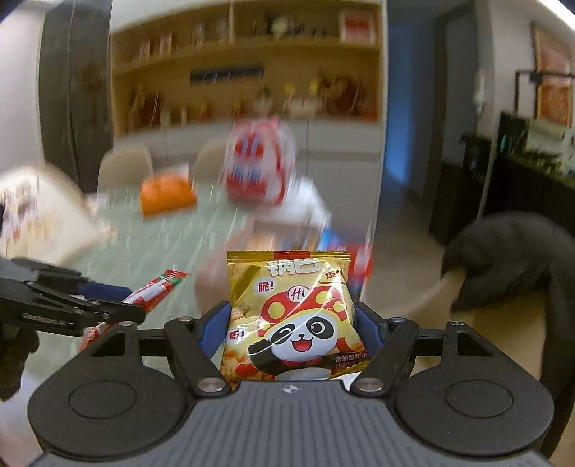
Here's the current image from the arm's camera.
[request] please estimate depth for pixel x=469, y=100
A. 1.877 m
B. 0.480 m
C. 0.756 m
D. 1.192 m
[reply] A
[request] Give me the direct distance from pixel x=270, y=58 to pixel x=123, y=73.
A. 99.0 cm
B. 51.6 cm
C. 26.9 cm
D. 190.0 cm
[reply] A
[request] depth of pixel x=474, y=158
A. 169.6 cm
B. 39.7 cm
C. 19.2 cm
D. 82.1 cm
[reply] A
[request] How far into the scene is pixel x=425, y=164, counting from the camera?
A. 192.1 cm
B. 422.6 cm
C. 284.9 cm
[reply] C
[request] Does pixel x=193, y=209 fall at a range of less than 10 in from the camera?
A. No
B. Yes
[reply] A
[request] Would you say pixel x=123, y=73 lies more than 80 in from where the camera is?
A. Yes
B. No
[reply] B
